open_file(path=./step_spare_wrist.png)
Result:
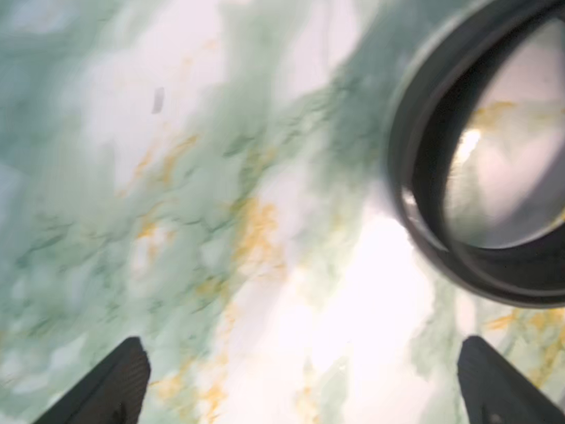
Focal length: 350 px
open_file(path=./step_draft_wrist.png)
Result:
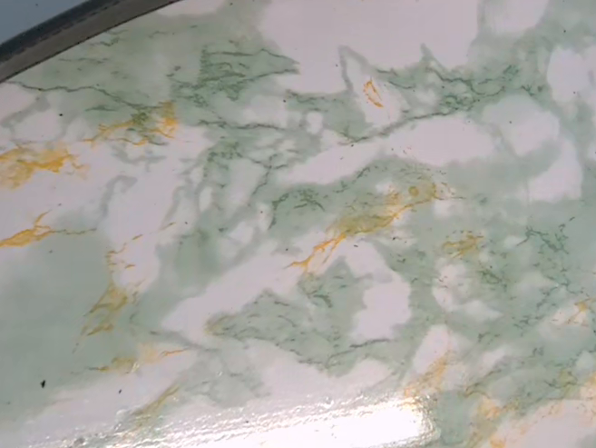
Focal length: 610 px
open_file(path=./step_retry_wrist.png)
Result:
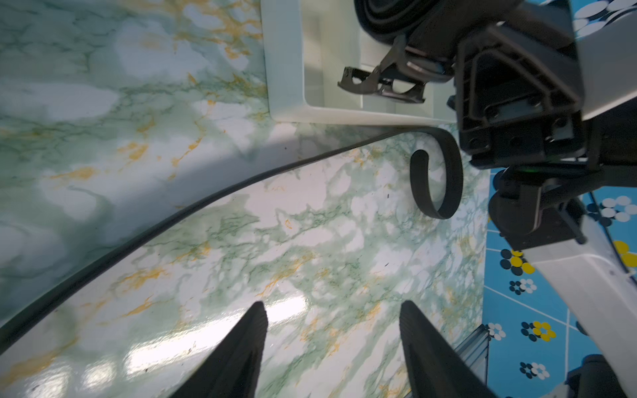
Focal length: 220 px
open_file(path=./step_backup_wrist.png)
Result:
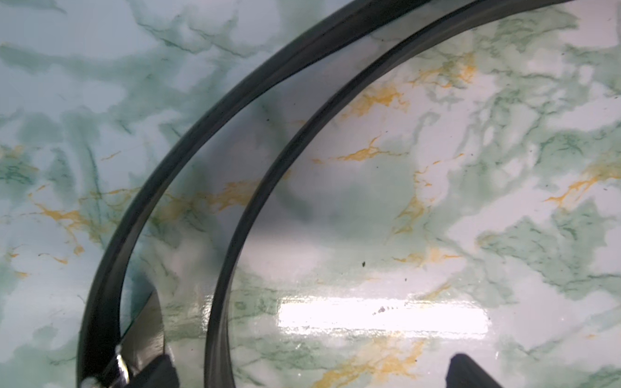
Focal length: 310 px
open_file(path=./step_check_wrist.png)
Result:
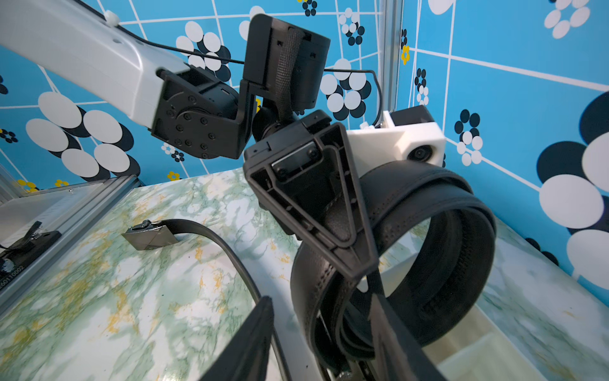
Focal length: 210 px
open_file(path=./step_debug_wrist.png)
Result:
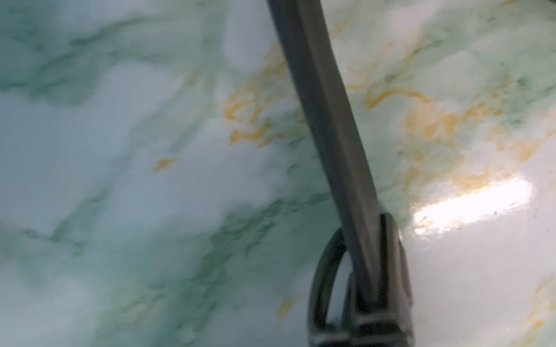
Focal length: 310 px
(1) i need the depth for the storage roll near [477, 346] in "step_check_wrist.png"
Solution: Looks like 15.1 centimetres.
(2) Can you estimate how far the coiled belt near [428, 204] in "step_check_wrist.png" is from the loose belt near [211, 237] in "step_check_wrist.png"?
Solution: It's about 32.4 centimetres.
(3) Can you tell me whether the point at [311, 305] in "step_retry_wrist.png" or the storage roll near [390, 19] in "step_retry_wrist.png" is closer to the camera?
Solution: It looks like the storage roll near [390, 19] in "step_retry_wrist.png" is nearer.
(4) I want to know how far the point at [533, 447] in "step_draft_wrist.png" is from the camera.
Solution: Maybe 31.9 centimetres.
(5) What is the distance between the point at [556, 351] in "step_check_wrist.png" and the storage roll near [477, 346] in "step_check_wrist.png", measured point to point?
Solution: It's about 11.3 centimetres.
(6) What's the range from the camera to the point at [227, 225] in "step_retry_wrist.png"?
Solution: 21.3 centimetres.
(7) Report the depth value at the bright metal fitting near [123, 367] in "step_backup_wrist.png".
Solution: Approximately 10.6 centimetres.
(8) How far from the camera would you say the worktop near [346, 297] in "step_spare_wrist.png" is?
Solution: Around 17.1 centimetres.
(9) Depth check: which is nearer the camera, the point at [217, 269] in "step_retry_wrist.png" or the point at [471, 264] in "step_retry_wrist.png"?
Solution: The point at [217, 269] in "step_retry_wrist.png", it seems.
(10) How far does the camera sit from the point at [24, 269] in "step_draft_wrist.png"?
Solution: It's 22.3 centimetres away.
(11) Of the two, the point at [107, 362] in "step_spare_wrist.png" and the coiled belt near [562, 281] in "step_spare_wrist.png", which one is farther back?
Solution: The coiled belt near [562, 281] in "step_spare_wrist.png", by depth.
